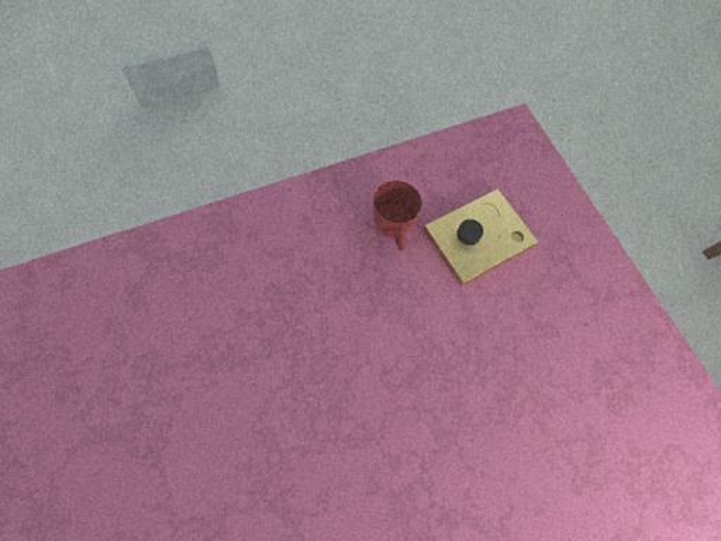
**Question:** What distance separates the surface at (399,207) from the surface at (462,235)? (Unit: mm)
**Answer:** 122 millimetres

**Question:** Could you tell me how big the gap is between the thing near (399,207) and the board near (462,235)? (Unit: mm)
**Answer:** 18 millimetres

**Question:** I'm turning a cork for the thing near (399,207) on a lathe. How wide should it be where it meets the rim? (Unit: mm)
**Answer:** 77 millimetres

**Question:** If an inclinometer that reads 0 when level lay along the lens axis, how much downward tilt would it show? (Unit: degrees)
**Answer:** 68 deg

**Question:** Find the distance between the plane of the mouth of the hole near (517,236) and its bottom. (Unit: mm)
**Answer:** 10 millimetres

